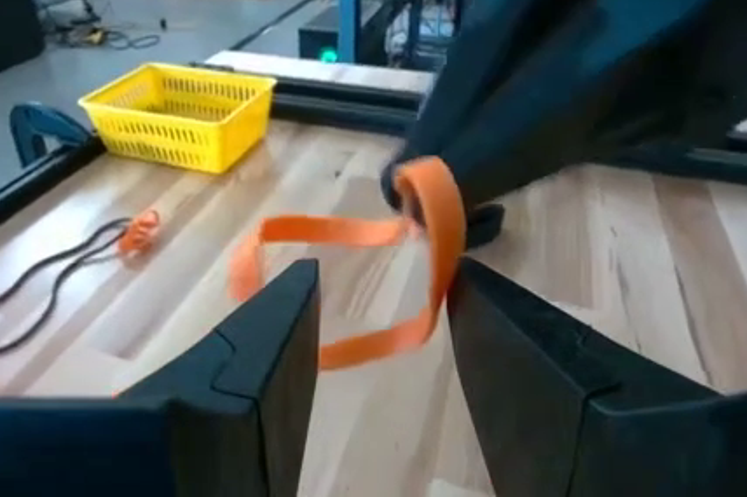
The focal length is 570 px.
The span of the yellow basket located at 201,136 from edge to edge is 17 cm.
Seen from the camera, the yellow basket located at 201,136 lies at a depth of 48 cm.
